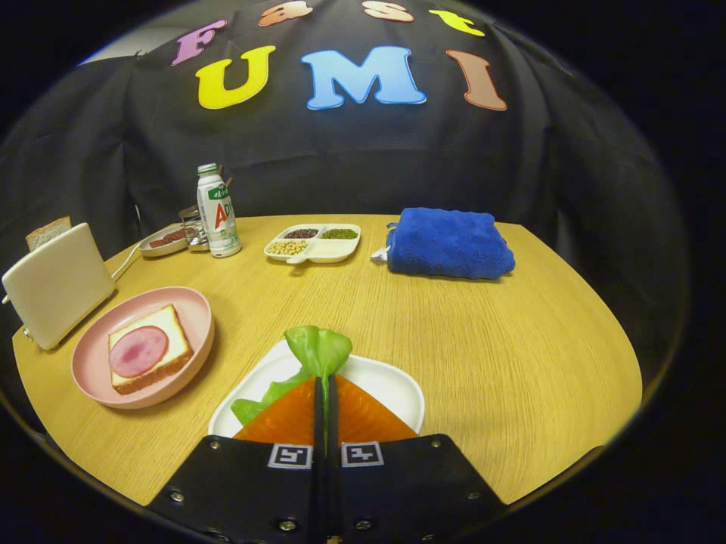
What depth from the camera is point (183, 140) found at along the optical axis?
53.3cm

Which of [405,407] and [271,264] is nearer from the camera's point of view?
[405,407]

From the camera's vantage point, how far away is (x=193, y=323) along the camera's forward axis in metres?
0.220

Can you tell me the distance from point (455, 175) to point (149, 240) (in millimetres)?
859

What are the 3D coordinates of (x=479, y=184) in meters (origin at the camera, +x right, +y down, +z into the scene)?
(0.339, -0.280, 0.592)

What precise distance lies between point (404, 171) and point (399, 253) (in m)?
0.406

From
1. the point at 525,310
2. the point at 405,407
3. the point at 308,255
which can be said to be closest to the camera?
the point at 405,407

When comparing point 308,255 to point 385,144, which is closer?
point 308,255

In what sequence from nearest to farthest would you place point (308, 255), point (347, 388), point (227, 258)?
point (347, 388) < point (308, 255) < point (227, 258)

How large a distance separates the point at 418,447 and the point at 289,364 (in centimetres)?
14.9

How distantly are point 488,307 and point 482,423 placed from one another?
6.09 inches

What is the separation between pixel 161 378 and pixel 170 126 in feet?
3.072

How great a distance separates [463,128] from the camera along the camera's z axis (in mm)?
506

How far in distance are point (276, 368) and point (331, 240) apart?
0.958ft

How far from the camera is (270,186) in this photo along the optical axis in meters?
0.643

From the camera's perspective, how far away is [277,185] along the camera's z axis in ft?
2.106

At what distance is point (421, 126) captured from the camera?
52.2cm

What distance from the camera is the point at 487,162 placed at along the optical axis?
550mm

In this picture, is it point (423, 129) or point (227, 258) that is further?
point (423, 129)

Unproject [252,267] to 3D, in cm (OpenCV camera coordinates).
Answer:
(-18.2, -1.0, 37.6)

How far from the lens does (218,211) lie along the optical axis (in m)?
0.370

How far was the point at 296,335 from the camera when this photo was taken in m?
0.153

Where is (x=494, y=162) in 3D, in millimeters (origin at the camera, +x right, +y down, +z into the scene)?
(390, -353, 546)
